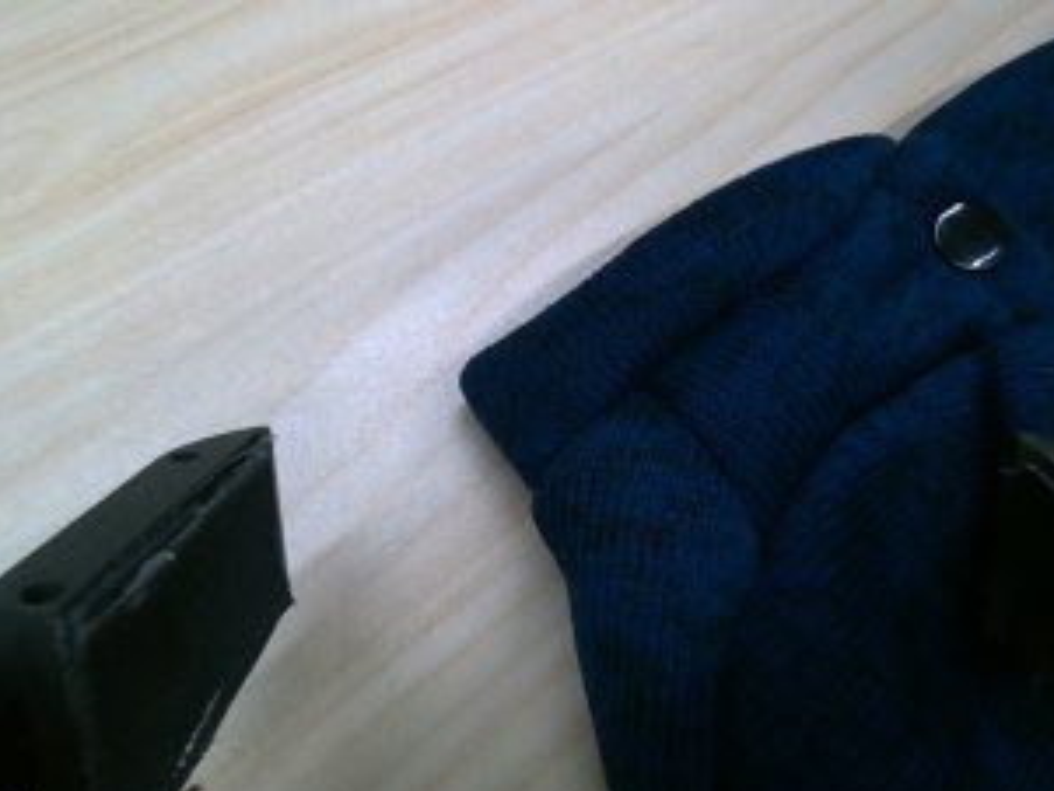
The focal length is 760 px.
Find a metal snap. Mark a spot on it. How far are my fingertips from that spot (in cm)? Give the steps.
Where the fingertips would meet: at (628, 470), depth: about 11.4 cm
Metal snap: at (964, 236), depth: about 10.9 cm
Ahead = object depth - fingertip depth = 10.9 - 11.4 = -0.5 cm
Right of the fingertips: about 4.8 cm
Down from the fingertips: about -3.4 cm
Straight-line distance = sqrt(ahead^2 + right^2 + down^2) = sqrt((-0.5)^2 + 4.8^2 + (-3.4)^2) = 5.9 cm
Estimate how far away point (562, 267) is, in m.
0.141
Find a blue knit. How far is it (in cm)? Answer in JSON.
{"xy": [803, 460], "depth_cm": 9.6}
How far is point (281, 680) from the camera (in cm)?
11.1
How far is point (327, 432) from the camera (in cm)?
12.4
